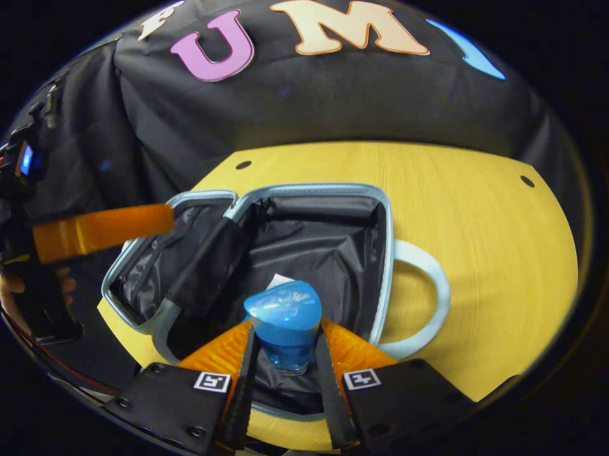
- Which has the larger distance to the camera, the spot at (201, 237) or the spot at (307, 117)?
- The more distant is the spot at (307, 117).
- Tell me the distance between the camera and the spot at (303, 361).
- It's about 12.2 centimetres away.
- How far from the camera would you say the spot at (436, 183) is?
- I'd say 36.7 centimetres.
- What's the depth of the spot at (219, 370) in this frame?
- It's about 6.7 centimetres away.
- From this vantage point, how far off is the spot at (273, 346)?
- 10.5 centimetres, roughly.
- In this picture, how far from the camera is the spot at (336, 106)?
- About 45.9 centimetres from the camera.
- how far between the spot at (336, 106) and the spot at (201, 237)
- Just about 50.5 centimetres.
